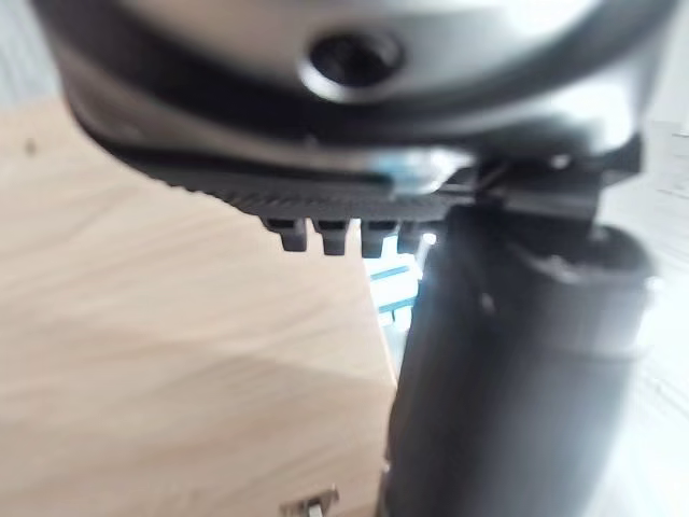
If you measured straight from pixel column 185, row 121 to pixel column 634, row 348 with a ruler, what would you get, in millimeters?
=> 71 mm
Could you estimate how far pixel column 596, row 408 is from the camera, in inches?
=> 2.0 in
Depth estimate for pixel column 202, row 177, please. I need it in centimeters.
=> 5.3 cm
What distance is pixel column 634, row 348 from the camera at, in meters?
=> 0.046 m
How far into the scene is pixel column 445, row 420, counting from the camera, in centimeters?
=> 6.1 cm
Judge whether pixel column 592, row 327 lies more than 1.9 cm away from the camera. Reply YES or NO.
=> YES
